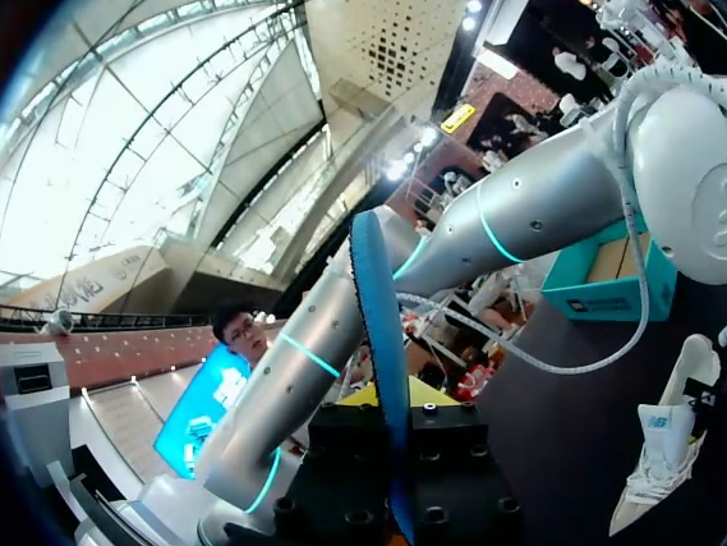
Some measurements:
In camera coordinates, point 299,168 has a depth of 19.8 ft.
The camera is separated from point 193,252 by 15.3 ft.
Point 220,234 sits 17.4 ft from the camera.
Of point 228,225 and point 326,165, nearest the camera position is point 228,225.
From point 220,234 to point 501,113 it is 22.5 ft.
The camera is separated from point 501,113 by 15.7 ft.
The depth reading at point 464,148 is 18.2 ft.
